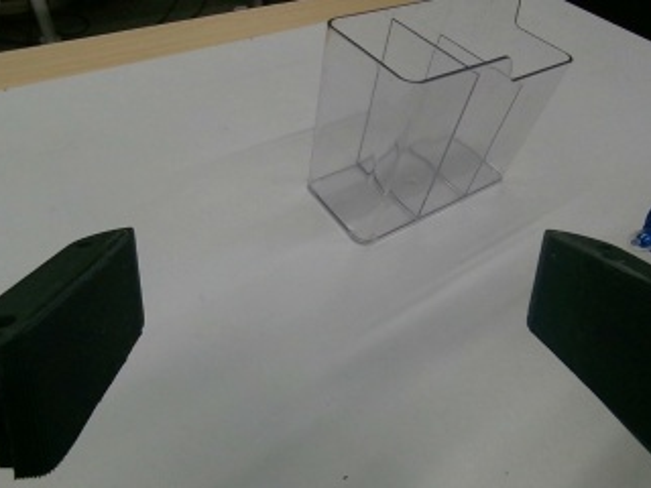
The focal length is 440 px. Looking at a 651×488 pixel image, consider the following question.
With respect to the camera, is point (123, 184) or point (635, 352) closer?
point (635, 352)

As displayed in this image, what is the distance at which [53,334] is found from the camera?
0.065 m

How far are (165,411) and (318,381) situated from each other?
0.066m

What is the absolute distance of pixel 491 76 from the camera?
202mm

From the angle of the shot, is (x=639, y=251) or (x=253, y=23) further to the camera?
(x=253, y=23)

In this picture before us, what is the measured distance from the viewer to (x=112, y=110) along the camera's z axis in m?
0.302

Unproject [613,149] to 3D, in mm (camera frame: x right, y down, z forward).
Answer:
(221, -73, 346)

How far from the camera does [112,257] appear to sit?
0.269ft

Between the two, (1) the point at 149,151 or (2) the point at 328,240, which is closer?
(2) the point at 328,240

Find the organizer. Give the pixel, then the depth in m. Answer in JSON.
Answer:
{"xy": [430, 120], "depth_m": 0.198}

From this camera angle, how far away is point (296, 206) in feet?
0.870

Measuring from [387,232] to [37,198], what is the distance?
202mm

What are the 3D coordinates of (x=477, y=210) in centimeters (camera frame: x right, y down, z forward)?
(9.5, -2.1, 28.2)

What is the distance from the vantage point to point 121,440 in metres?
0.171

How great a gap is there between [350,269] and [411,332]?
0.046m

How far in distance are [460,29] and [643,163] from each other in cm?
19.1

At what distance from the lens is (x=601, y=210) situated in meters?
0.298

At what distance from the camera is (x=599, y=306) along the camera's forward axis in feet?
0.270
